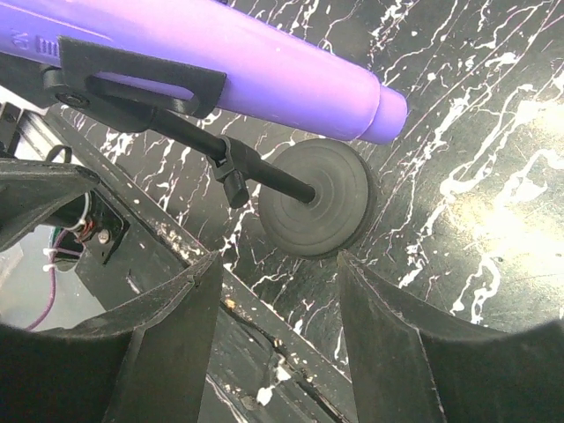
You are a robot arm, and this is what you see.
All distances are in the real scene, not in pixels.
- pixel (x=291, y=340) to pixel (x=300, y=92) dist: 25 cm
- depth at pixel (x=189, y=152): 43 cm
- farther from camera (pixel (x=300, y=92) vs pixel (x=89, y=120)): pixel (x=89, y=120)
